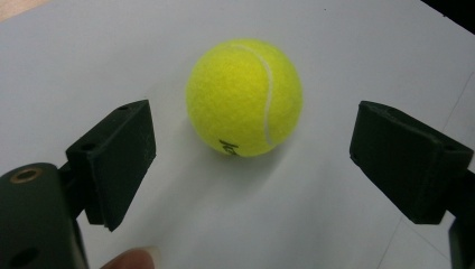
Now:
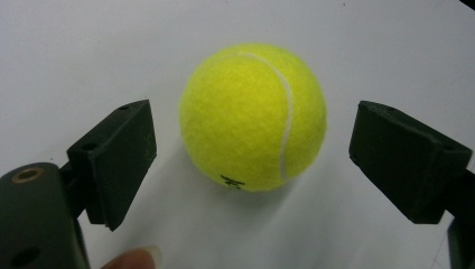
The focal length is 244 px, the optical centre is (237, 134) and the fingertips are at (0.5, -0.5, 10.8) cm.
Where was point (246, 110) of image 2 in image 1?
[237, 86]
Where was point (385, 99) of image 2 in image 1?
[361, 91]
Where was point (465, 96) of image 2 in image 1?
[430, 88]
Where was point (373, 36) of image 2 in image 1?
[350, 37]
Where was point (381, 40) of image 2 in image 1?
[356, 40]
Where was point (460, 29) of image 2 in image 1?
[426, 28]
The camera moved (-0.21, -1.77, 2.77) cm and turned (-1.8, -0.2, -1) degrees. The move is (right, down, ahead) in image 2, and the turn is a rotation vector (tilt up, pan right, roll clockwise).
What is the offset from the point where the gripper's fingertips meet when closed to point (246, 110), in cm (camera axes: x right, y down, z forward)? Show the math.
Match in image 1: (237, 86)
Lens distortion: small
Corrected for the turn = (237, 86) rotated by (1.8, 0.2, 1) degrees = (239, 78)
Disparity in y = 78 - 110 = -32 px
Pixels from centre = 78 - 134 = -56 px
Depth = (focal length * move down - pixels from centre * move ahead) / disparity = (244 * (-1.77) - (-56) * 2.77) / (-32) = (-431.88 - (-155.12)) / (-32) = -276.76 / (-32) = 8.6 cm
Right of the camera = (x - centre x) * depth / focal length = (246 - 237) * 8.6 / 244 = 0.3 cm
Down from the camera = (y - centre y) * depth / focal length = (110 - 134) * 8.6 / 244 = -0.8 cm
Offset = (right, down, depth) - fingertips = (0.3, -0.8, 8.6) - (0.5, -0.5, 10.8) = (-0.2, -0.3, -2.2) cm
If I closed now, would that point be between the fingertips? yes
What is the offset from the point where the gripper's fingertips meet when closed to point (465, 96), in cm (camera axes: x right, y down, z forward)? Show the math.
Match in image 1: (430, 88)
Lens distortion: small
Corrected for the turn = (430, 88) rotated by (1.8, 0.2, 1) degrees = (433, 83)
Disparity in x = 433 - 465 = -32 px
Pixels from centre = 433 - 237 = 196 px
Depth = (focal length * move right - pixels from centre * move ahead) / disparity = (244 * (-0.21) - 196 * 2.77) / (-32) = (-51.24 - 542.92) / (-32) = -594.16 / (-32) = 18.6 cm
Right of the camera: about 17.6 cm
Down from the camera: about -2.9 cm
Offset = (right, down, depth) - fingertips = (17.6, -2.9, 18.6) - (0.5, -0.5, 10.8) = (17.1, -2.4, 7.8) cm
If I closed now, would that point be between the fingertips? no
